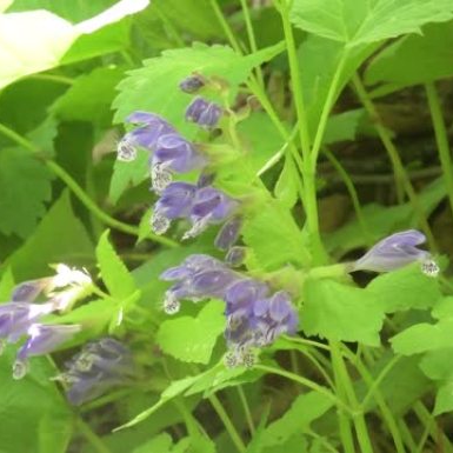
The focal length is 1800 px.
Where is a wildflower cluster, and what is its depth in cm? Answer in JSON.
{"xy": [182, 161], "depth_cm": 43.8}
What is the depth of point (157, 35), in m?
0.596
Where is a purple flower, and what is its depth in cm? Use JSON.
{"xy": [397, 254], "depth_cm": 45.3}
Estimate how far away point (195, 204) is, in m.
0.437
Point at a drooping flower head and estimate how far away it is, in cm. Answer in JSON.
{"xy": [240, 304], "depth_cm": 42.5}
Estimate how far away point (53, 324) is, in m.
0.499
